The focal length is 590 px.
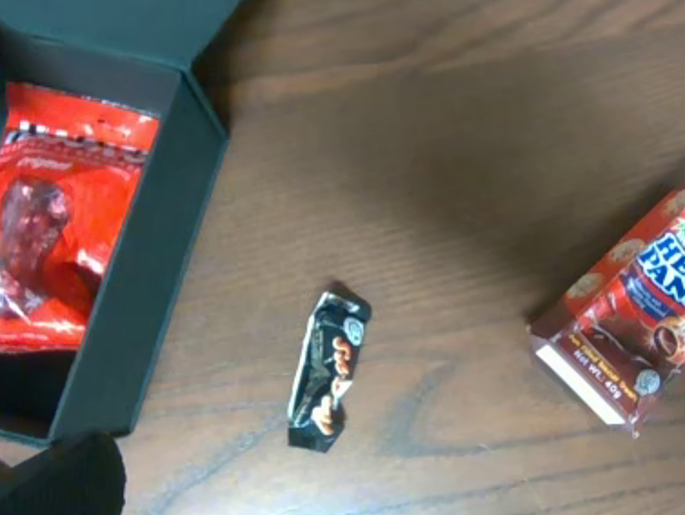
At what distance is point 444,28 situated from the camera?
0.377m

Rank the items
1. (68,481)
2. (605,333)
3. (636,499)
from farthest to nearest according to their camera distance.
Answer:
(636,499) > (605,333) > (68,481)

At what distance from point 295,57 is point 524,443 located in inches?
10.65

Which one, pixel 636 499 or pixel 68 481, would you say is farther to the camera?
pixel 636 499

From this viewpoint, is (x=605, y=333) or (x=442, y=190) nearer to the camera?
(x=605, y=333)

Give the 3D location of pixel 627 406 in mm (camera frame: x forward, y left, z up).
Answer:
(275, -140, -73)

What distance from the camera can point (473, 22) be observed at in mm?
377

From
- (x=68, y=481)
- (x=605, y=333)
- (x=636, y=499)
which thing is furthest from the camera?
(x=636, y=499)

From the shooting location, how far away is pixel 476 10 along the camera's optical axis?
0.379 metres

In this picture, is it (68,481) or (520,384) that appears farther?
(520,384)

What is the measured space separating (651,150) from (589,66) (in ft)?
0.221

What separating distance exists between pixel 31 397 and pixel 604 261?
1.059ft

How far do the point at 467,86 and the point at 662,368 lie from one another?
0.665 ft

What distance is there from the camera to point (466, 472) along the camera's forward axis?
12.48 inches

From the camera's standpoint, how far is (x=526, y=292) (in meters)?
0.336

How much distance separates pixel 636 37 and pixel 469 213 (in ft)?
0.550

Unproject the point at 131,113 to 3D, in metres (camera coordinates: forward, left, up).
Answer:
(0.346, 0.117, 0.081)

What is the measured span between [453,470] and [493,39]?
10.49 inches

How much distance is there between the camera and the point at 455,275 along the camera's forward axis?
0.341m

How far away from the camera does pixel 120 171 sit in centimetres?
32.8

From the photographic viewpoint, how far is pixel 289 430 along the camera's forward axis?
1.002ft

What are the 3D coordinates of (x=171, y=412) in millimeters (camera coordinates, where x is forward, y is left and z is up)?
(334, 92, -85)

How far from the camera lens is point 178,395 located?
1.103 feet
